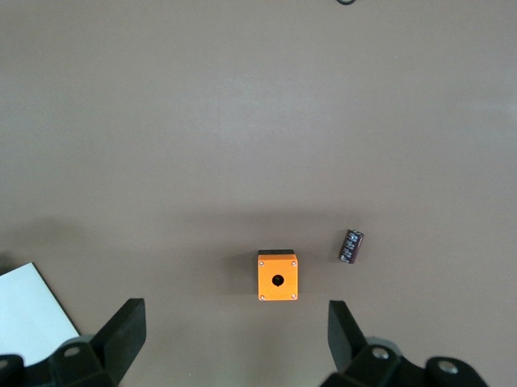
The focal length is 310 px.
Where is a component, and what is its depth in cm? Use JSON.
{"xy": [351, 246], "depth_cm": 60.3}
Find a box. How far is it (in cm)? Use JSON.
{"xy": [276, 276], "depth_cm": 58.0}
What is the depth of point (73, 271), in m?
0.629
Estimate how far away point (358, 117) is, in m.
0.592
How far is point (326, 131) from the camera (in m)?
0.595
